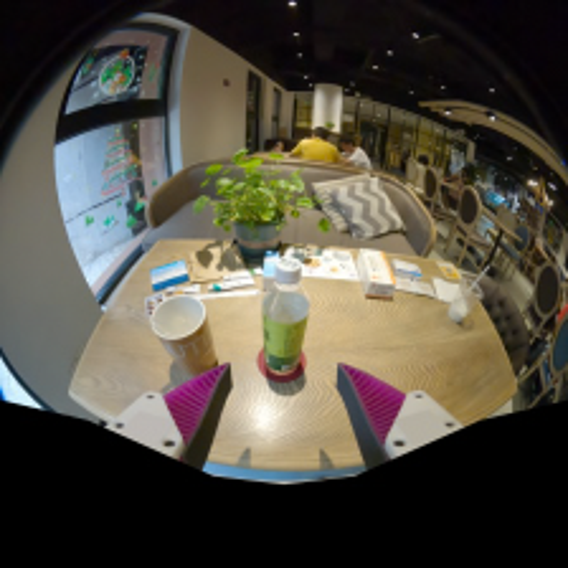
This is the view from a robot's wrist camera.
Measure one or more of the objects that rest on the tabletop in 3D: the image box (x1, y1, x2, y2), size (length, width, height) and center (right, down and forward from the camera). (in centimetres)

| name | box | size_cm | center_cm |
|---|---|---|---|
| paper cup | [150, 297, 218, 375] | [9.2, 8.9, 12.9] | [-16.2, 9.7, 33.6] |

